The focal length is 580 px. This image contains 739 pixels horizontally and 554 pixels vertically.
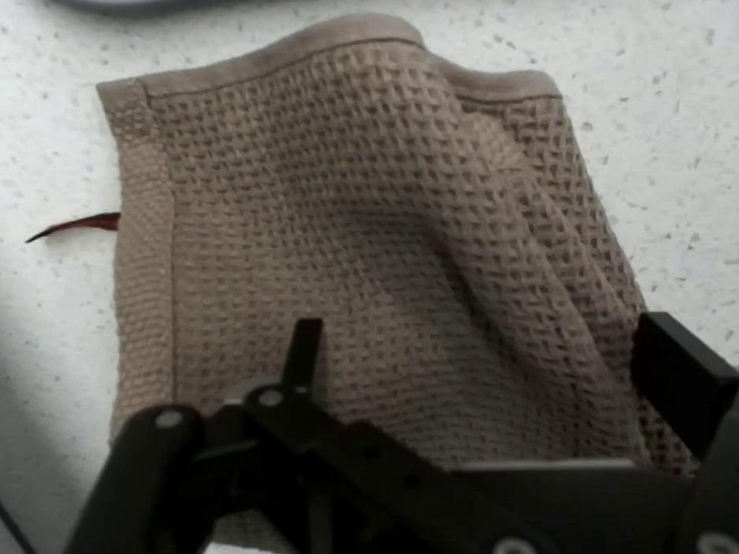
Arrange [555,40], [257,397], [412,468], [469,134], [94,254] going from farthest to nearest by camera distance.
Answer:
[94,254]
[555,40]
[469,134]
[257,397]
[412,468]

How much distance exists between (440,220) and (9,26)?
0.154 metres

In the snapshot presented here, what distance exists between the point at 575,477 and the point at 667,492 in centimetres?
1.3

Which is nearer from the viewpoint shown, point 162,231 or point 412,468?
point 412,468

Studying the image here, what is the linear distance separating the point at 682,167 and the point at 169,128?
0.158 metres

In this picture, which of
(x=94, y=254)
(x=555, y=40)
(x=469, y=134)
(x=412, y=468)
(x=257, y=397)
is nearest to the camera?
(x=412, y=468)

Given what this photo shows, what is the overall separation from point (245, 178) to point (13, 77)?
0.088 meters

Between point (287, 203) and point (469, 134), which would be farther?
point (287, 203)

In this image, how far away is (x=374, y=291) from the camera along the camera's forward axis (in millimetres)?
173

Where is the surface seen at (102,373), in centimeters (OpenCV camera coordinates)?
(-11.0, 4.0, 23.7)

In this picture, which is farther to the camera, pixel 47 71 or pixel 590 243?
pixel 47 71

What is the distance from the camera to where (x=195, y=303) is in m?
0.174

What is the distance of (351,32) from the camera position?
5.60 inches

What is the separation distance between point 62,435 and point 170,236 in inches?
5.22

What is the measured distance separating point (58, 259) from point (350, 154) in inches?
5.25

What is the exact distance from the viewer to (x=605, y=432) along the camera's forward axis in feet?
0.511

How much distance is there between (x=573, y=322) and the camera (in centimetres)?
14.9

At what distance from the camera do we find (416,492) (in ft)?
0.264

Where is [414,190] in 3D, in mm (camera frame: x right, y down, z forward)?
(11, -22, 146)

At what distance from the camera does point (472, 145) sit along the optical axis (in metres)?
0.141

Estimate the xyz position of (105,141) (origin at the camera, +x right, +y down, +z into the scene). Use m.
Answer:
(-0.090, -0.046, 0.196)

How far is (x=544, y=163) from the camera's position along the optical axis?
0.158 metres

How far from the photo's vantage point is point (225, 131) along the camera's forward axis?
0.585 ft
